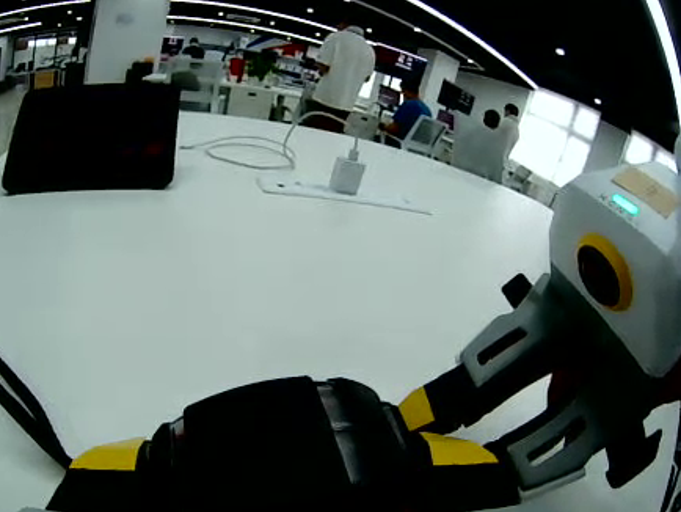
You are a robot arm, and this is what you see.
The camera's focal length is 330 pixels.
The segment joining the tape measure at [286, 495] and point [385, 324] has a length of 20.6 centimetres.
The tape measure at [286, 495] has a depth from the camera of 5.8 centimetres.
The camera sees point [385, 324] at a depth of 25.8 centimetres.
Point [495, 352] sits 14.6 centimetres from the camera.
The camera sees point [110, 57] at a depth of 364.8 centimetres.
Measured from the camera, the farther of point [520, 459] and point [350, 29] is point [350, 29].
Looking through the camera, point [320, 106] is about 296.6 centimetres away.
